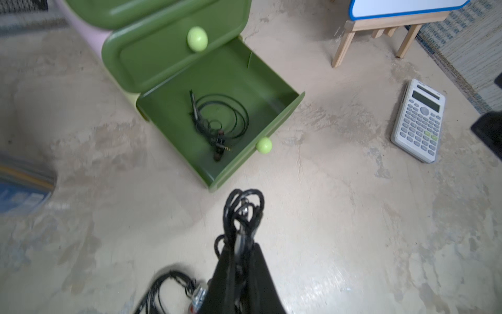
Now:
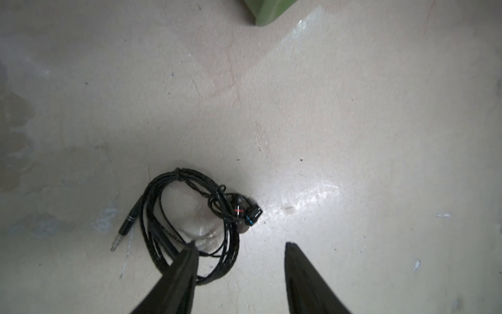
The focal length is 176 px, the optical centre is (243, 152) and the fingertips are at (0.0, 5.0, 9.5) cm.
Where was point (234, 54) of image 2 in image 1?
[202, 203]
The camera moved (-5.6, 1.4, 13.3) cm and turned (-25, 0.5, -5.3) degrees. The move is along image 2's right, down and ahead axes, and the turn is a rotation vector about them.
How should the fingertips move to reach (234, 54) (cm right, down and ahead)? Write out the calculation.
Match in image 1: (202, 203)
Lens distortion: small, but non-square pixels can throw off triangulation
Depth ≈ 12.2 cm
Right of the camera ≈ -0.6 cm
Down from the camera ≈ -6.3 cm
Offset = (right, down, depth) - fingertips = (-0.6, -6.3, 12.2) - (0.0, 5.0, 9.5) = (-0.6, -11.3, 2.7) cm
If I closed now, would that point be between the fingertips? no
